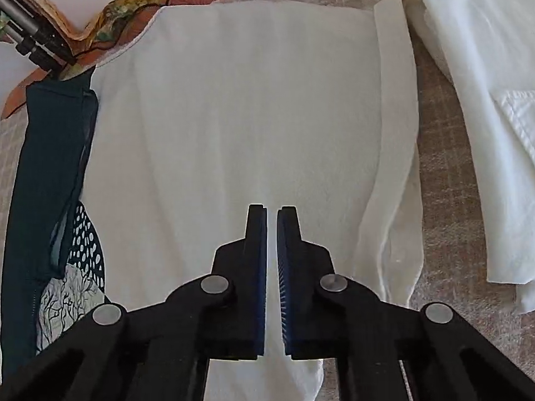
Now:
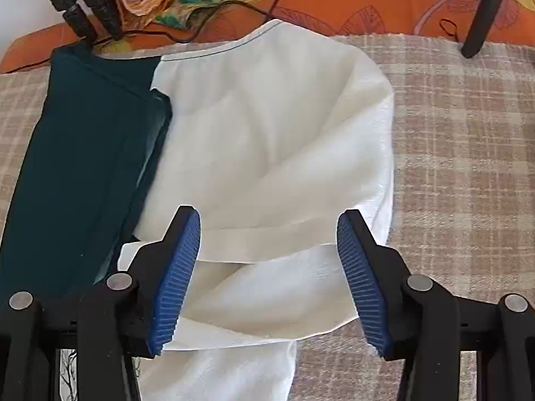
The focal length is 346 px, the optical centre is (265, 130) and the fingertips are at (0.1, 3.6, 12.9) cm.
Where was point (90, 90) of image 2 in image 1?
[52, 107]
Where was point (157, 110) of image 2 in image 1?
[90, 103]
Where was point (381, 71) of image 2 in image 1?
[239, 15]
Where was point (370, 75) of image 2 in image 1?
[230, 22]
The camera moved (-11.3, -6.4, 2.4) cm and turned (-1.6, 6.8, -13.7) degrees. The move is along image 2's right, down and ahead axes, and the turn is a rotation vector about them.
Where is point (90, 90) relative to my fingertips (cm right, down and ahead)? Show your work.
Match in image 1: (52, 107)
Lens distortion: too large to triangulate
Depth: about 29.9 cm
Right of the camera: about -16.8 cm
Down from the camera: about -3.8 cm
Offset = (right, down, depth) - fingertips = (-16.8, -3.8, 29.9) - (0.1, 3.6, 12.9) = (-16.9, -7.4, 17.0) cm
Between the fingers? no
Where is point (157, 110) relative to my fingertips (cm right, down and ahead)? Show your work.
Match in image 1: (90, 103)
Lens distortion: too large to triangulate
Depth: about 26.4 cm
Right of the camera: about -8.6 cm
Down from the camera: about -1.6 cm
Offset = (right, down, depth) - fingertips = (-8.6, -1.6, 26.4) - (0.1, 3.6, 12.9) = (-8.7, -5.2, 13.5) cm
Between the fingers? no
